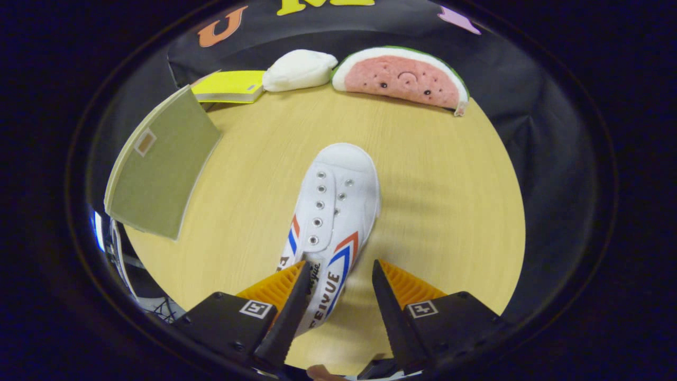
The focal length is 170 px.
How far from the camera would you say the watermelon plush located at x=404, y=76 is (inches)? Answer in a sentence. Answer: The watermelon plush located at x=404, y=76 is at a depth of 8.9 in.
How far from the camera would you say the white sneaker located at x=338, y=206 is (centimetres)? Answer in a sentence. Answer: The white sneaker located at x=338, y=206 appears at a camera distance of 16.5 cm.
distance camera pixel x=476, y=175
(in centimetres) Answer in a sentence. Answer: Seen from the camera, pixel x=476, y=175 lies at a depth of 22.2 cm.
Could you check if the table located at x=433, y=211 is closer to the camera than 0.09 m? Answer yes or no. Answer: No.
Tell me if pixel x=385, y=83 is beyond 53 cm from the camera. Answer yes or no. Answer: No.
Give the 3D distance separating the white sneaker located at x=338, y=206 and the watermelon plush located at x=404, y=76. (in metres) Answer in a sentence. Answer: As the crow flies, the white sneaker located at x=338, y=206 to the watermelon plush located at x=404, y=76 is 0.297 m.
